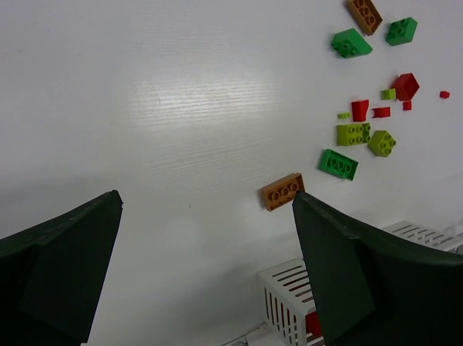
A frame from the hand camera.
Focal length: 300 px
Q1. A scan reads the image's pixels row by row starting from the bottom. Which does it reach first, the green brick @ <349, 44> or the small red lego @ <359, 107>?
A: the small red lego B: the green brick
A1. A

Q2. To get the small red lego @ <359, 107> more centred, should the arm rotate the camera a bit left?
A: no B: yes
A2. A

